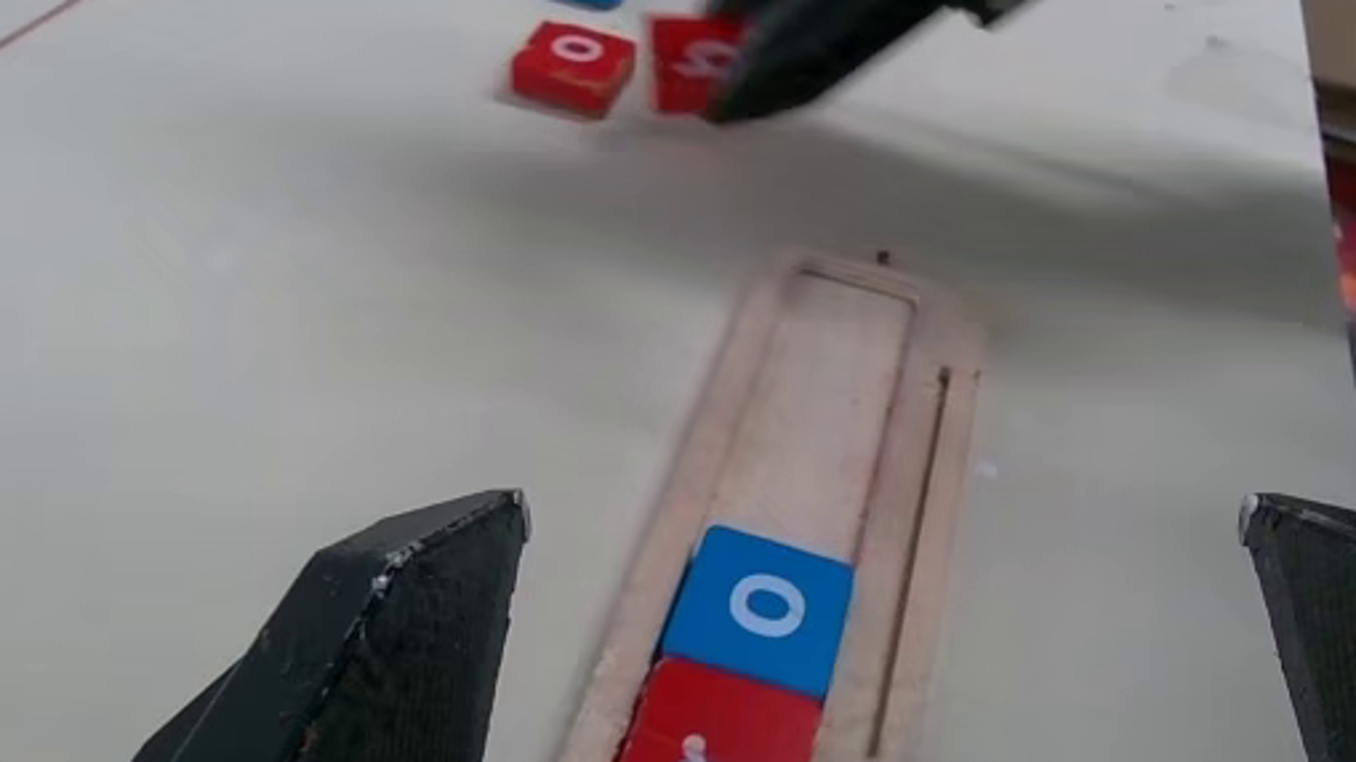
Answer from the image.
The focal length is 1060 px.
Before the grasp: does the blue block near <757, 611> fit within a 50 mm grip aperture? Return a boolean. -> True
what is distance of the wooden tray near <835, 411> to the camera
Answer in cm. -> I'd say 23.8 cm.
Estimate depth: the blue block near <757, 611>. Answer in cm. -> Roughly 19.5 cm.
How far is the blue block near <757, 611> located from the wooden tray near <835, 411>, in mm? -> It's about 60 mm.
